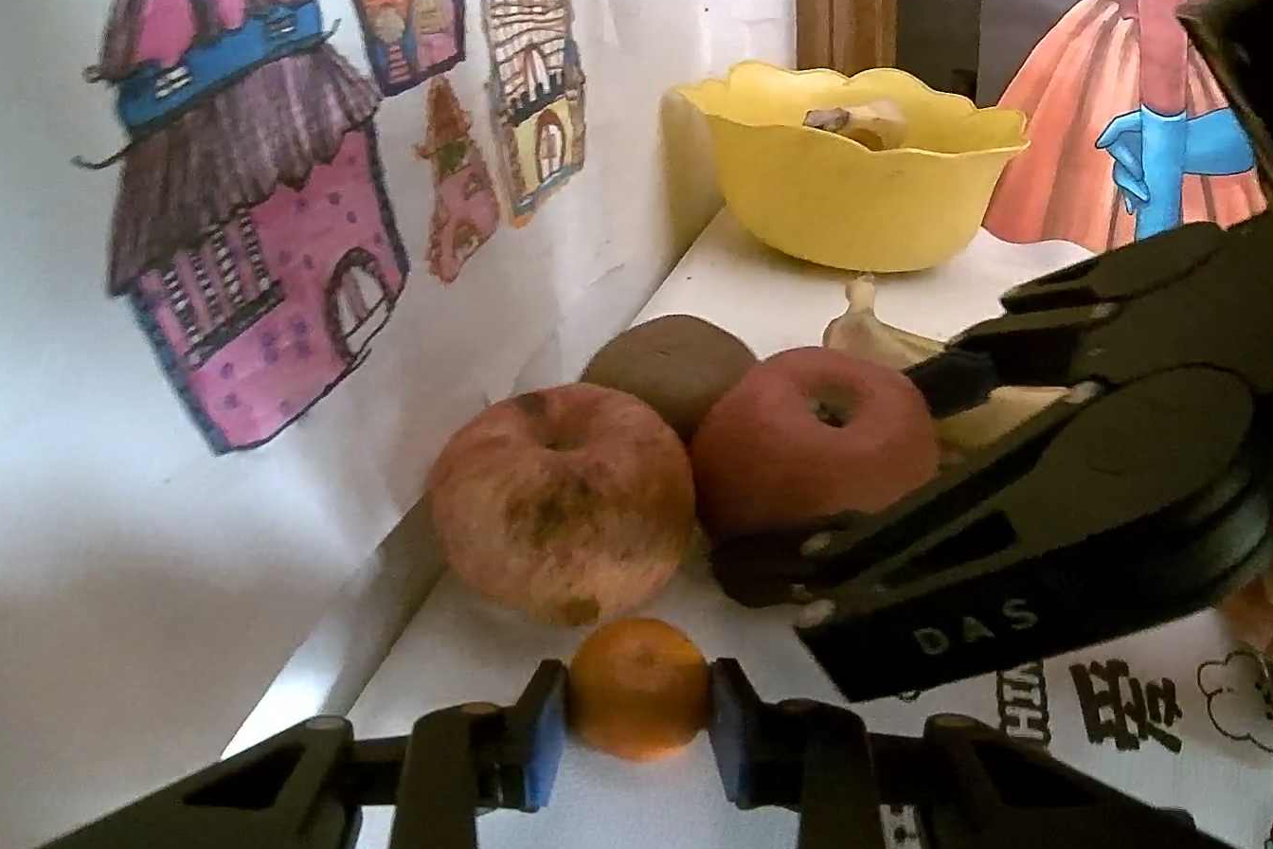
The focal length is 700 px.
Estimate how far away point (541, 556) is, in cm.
15.9
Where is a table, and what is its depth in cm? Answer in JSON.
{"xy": [1136, 762], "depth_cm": 14.2}
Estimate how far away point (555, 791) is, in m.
0.15
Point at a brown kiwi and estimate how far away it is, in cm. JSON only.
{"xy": [667, 373], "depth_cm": 20.8}
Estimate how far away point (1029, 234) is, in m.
0.69
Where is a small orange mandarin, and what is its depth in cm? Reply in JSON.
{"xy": [638, 688], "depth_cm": 14.1}
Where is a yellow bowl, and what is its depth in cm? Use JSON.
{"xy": [851, 170], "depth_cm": 31.5}
